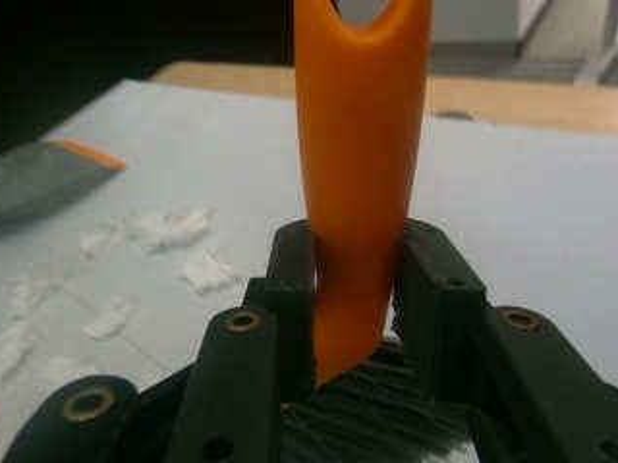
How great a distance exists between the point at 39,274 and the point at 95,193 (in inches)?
4.36

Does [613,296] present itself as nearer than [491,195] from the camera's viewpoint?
Yes

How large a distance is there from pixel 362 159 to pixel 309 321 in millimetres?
33

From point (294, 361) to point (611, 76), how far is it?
1.524m

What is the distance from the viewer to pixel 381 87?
77mm

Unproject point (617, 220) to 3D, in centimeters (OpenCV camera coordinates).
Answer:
(18.4, -0.6, 24.5)

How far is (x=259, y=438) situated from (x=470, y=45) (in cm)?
182.3

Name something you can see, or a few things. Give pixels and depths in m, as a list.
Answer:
- handle [358,164]: 0.083 m

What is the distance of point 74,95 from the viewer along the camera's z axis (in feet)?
2.499

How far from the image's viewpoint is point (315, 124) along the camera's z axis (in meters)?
0.083

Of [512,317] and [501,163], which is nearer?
[512,317]

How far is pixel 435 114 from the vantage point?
0.408 metres

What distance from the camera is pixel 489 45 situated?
1.538 m

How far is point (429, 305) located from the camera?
0.076 meters

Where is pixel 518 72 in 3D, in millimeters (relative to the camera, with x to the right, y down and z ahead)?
(723, -549, 1422)

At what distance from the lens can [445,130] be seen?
1.170ft

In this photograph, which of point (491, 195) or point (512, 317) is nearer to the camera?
point (512, 317)

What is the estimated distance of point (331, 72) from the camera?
7.7cm
